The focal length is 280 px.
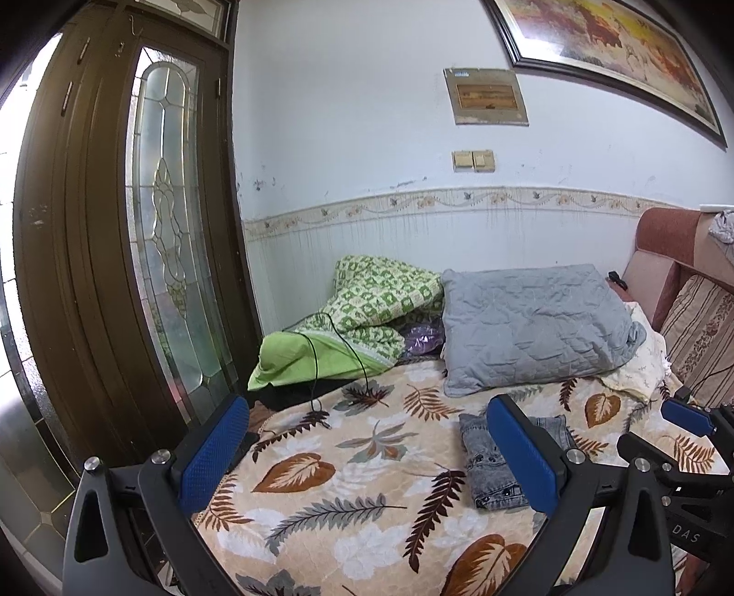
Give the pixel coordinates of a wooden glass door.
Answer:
[115,257]

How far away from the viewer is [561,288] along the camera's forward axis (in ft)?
2.37

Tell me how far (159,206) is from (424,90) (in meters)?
1.14

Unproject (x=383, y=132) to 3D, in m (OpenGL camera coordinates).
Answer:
(0.074, 0.763, -0.996)

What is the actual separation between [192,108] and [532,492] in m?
1.42

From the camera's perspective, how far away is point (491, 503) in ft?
1.10

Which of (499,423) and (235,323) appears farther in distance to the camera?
(235,323)

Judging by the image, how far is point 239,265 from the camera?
1183mm

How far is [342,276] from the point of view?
43.58 inches

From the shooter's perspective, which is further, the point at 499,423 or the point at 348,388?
the point at 348,388

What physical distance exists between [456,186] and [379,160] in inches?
13.10

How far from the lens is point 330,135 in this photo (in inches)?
41.11

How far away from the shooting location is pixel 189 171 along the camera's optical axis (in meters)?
0.85

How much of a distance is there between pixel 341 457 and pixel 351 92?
53.06 inches

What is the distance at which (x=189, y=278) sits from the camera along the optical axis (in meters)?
0.90

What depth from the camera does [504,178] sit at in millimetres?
937

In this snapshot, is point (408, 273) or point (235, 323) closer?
point (408, 273)

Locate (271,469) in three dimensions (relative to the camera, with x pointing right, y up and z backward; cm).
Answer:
(-19.5, -31.9, -49.7)
